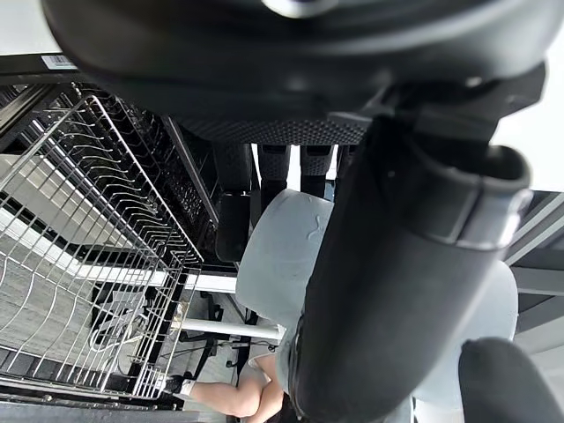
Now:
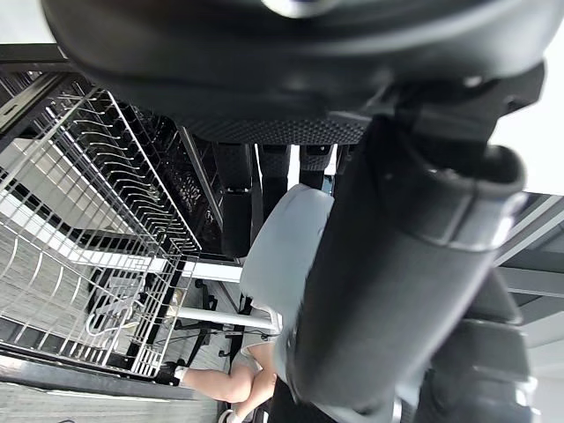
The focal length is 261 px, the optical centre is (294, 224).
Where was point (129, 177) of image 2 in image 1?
[125, 190]
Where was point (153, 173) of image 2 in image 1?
[150, 185]
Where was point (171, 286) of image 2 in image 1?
[173, 301]
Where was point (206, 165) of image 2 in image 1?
[207, 174]
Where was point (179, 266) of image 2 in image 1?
[181, 279]
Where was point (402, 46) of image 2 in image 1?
on the gripper
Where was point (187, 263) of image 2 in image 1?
[189, 275]
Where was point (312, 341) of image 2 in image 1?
on the gripper
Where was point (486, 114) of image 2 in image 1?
on the gripper
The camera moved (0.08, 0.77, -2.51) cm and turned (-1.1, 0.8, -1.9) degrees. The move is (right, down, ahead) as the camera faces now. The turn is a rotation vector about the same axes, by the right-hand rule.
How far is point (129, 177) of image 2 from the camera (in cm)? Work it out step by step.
In image 1: (125, 190)
Lens distortion: small
Without the rotation = (125, 190) rotated by (1.1, -0.8, 1.9) degrees = (121, 179)
Parallax in x = 121 - 129 = -8 px, too small to triangulate
Depth by eye ≈ 50.3 cm
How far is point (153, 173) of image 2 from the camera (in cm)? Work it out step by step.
In image 1: (150, 185)
Lens distortion: small
Without the rotation = (150, 185) rotated by (1.1, -0.8, 1.9) degrees = (146, 175)
Parallax in x = 146 - 153 = -7 px, too small to triangulate
Depth by eye ≈ 49.7 cm
